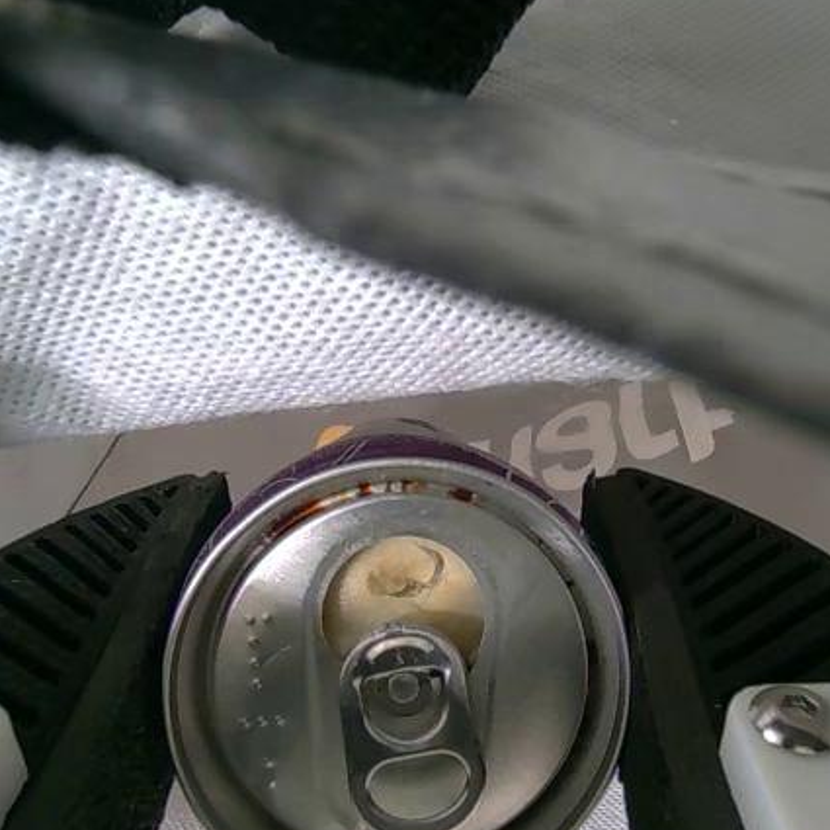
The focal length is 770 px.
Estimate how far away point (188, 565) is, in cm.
9.8
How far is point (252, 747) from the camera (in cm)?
9.0
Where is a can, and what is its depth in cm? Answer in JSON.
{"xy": [397, 664], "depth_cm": 8.7}
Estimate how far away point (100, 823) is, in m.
0.071
